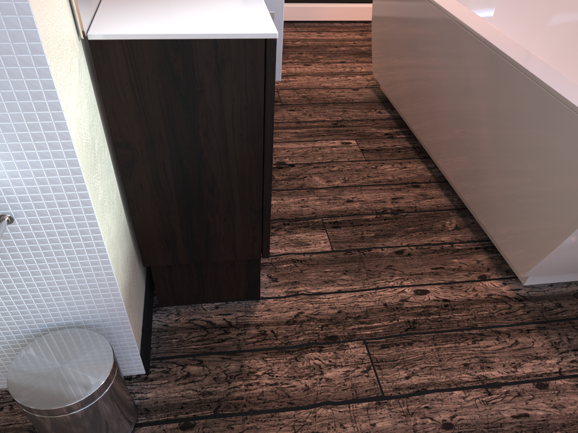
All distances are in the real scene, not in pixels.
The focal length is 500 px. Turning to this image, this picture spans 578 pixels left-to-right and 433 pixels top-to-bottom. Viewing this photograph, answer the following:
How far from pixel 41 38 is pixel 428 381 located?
4.12 feet

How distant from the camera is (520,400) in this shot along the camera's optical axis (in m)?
1.40

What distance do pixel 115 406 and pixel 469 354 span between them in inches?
39.8

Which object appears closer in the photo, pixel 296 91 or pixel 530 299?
pixel 530 299

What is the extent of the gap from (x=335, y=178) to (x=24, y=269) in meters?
1.43

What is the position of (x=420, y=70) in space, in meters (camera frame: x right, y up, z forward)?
(0.58, 0.74, 2.22)

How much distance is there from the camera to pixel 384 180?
7.28 ft

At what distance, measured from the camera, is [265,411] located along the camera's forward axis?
1.34m

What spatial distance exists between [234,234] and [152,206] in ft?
0.78

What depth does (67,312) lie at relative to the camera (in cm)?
116

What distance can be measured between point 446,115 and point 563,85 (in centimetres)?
64

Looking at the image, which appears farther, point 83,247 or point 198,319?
point 198,319

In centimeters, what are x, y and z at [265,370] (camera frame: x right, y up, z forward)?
(-7, -38, 144)

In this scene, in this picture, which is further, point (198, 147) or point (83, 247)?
point (198, 147)

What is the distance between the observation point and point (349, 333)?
5.08 feet

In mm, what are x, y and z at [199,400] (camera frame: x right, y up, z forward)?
(-243, -445, 1359)

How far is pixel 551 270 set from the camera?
161 cm

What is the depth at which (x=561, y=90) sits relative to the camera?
1362 mm

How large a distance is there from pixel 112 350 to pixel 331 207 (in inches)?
45.3

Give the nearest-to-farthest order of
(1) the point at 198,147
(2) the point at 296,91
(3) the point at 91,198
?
1. (3) the point at 91,198
2. (1) the point at 198,147
3. (2) the point at 296,91

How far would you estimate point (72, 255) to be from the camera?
1.03 meters

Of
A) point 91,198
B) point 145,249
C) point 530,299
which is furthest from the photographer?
point 530,299

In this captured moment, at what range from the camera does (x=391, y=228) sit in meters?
1.95
